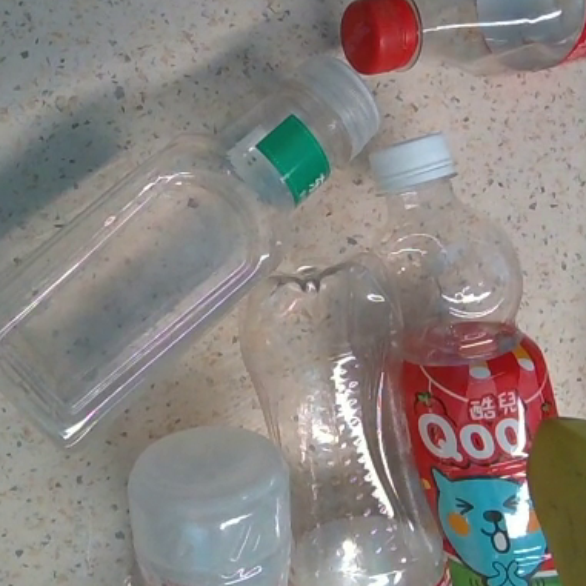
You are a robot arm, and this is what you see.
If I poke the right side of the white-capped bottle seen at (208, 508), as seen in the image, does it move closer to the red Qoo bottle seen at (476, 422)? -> no
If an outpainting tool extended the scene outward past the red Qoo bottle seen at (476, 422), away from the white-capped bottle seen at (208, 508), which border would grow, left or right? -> right
